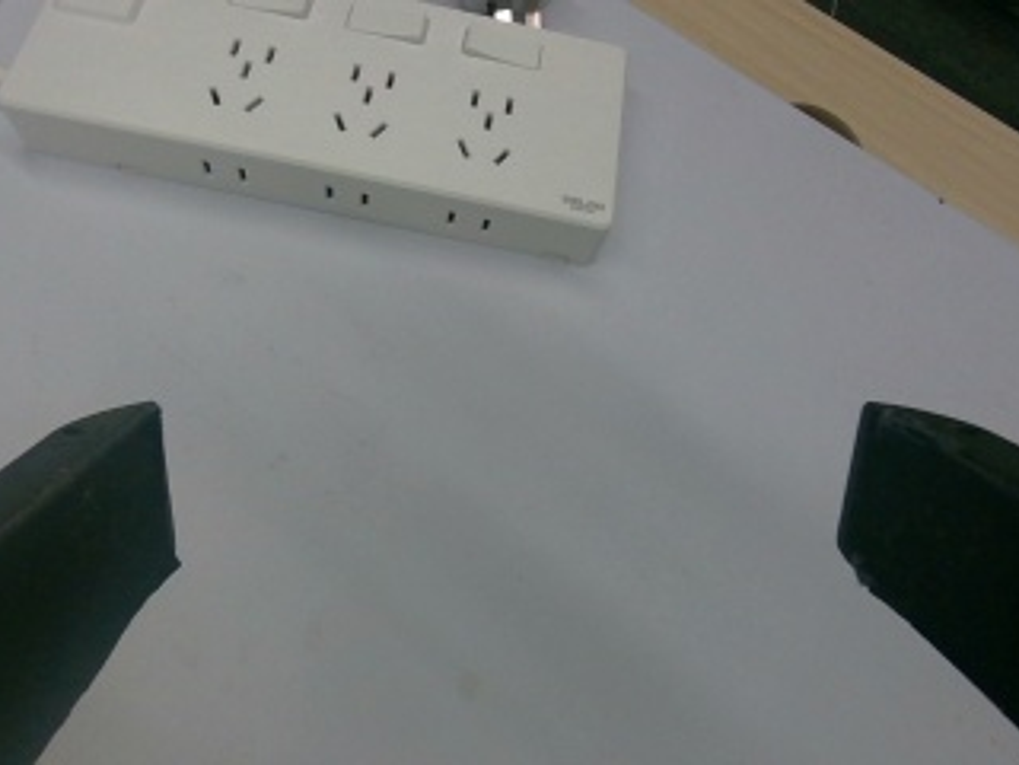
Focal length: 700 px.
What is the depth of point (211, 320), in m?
0.235
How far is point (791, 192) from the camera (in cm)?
28.1
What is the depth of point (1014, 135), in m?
0.337
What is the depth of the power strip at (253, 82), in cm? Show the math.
Actual size ≈ 21.1 cm
Edges: (29, 36), (615, 157)
Size in the image = √((615 − 29)² + (157 − 36)²) = 598 px
Distance = focal length × actual size ÷ size in the image = 700 × 21.1 ÷ 598 = 24.7 cm
